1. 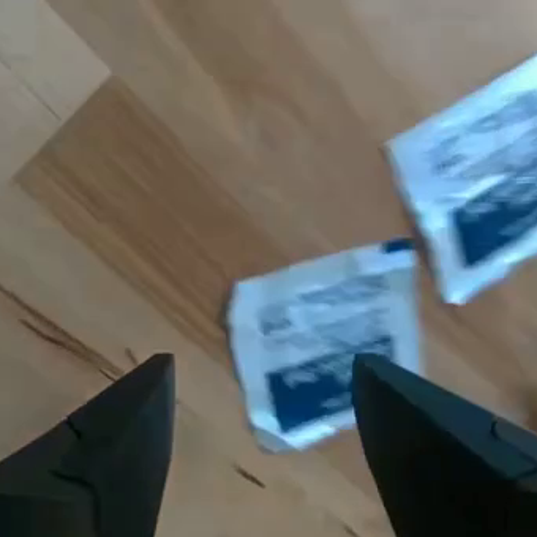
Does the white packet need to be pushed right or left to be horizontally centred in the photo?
left
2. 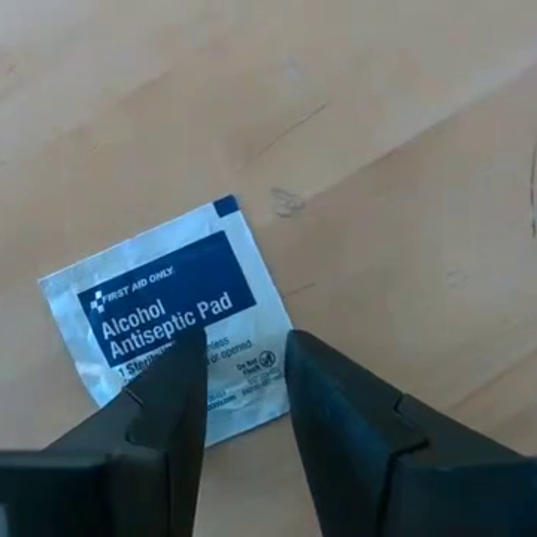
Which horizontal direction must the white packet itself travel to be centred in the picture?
right
